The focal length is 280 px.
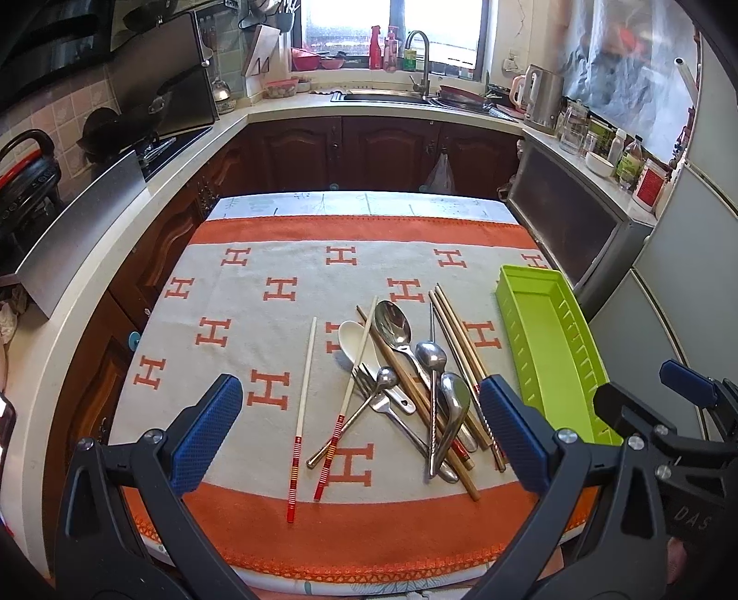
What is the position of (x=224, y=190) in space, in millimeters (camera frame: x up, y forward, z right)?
(305, 762, -421)

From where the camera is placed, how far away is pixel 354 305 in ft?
1.222

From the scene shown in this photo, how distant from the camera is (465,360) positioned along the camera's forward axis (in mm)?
313

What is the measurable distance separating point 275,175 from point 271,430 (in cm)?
100.0

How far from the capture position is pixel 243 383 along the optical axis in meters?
0.290

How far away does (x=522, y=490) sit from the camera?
0.671 ft

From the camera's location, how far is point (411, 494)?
21.5 centimetres

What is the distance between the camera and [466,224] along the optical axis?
1.687 feet

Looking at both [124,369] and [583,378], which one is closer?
[583,378]

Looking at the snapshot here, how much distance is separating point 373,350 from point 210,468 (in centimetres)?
22.8

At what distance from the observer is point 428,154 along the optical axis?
3.256 feet

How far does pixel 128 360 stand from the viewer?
360 millimetres

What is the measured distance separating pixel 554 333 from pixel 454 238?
0.237 m

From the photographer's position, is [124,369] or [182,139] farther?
[182,139]

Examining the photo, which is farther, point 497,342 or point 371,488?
point 497,342

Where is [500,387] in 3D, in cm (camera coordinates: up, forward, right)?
(-3.7, 9.5, 5.3)

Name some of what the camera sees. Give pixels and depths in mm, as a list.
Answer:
- white spoon [352,339]: 314 mm
- fork [365,383]: 291 mm
- bench [350,203]: 553 mm

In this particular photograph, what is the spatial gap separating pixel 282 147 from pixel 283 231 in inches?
25.64
